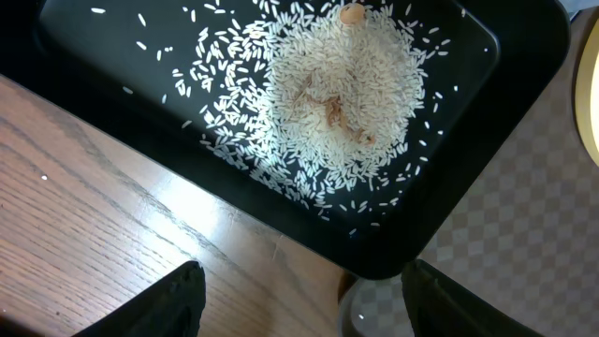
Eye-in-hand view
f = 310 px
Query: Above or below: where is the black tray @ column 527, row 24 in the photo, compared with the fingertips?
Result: Above.
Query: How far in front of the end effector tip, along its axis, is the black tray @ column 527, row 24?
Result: 13 centimeters.
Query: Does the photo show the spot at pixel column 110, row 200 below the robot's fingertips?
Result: No.
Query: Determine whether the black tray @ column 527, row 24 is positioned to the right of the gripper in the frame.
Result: Yes.
